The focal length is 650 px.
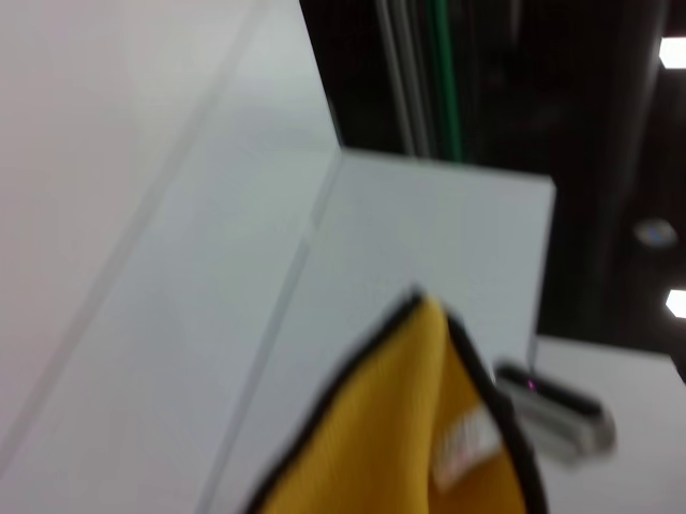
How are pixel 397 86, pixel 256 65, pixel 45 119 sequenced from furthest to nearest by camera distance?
pixel 397 86 > pixel 256 65 > pixel 45 119

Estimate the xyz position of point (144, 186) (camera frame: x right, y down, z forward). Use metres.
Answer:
(-0.200, -0.076, 0.683)

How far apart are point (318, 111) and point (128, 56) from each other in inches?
20.87

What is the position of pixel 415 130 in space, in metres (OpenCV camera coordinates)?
(0.321, -0.527, 2.648)

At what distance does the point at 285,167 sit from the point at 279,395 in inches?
13.87

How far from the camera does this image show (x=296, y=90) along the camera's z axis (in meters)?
1.028

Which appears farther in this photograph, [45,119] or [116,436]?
[116,436]

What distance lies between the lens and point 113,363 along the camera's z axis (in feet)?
2.204

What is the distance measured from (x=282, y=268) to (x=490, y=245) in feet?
1.099

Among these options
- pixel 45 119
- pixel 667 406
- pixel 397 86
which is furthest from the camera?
pixel 397 86

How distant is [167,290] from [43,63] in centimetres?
29.4

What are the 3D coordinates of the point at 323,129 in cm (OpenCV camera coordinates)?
(-2.3, -23.2, 115.8)

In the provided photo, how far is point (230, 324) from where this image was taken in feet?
2.993

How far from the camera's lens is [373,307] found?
98.5 centimetres

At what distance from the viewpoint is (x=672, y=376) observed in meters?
1.429

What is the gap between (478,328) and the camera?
95.1cm

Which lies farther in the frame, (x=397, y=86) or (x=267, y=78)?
(x=397, y=86)

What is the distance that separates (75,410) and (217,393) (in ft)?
0.909

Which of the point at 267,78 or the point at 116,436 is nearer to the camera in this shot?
the point at 116,436

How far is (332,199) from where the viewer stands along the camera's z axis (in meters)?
1.134

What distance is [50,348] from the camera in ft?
1.908

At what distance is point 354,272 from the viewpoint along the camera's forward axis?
1029 millimetres

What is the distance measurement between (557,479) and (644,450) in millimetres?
188
